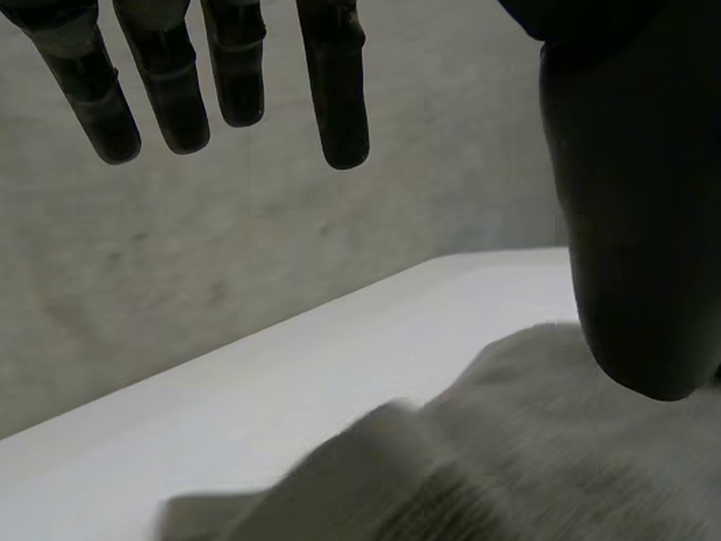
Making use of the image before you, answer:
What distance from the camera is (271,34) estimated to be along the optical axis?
0.768 m

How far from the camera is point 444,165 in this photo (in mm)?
1007

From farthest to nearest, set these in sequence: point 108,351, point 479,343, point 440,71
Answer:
point 440,71, point 108,351, point 479,343

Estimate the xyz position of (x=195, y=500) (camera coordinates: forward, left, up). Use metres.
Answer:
(0.318, 0.101, -0.142)

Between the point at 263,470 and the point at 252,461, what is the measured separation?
0.020m

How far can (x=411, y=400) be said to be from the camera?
390 millimetres

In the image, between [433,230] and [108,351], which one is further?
[433,230]

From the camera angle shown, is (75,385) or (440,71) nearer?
(75,385)

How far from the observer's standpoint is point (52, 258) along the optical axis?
57.5 centimetres

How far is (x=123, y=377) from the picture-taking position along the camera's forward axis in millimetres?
620

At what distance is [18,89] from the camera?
559 millimetres

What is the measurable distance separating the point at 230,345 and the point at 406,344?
0.276 meters

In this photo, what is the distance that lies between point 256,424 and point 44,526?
155 mm

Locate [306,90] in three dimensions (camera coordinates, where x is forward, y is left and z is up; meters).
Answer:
(0.807, 0.081, 0.271)

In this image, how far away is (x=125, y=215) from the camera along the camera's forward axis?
62.9 centimetres

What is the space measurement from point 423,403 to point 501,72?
0.931m

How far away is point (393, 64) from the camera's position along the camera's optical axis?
92.5 cm

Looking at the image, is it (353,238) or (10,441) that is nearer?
(10,441)

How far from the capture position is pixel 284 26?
0.785m

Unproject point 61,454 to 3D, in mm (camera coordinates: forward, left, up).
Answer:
(451, 262, -162)

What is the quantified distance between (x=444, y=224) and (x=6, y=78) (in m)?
0.707

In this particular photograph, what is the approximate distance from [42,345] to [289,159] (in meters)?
0.408

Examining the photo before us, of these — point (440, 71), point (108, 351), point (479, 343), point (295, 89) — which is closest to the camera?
point (479, 343)
